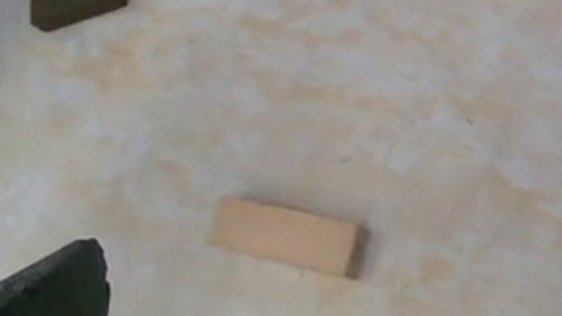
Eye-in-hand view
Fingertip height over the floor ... 23.5 centimetres
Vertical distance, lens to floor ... 37.3 centimetres
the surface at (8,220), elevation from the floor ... 0.0 centimetres
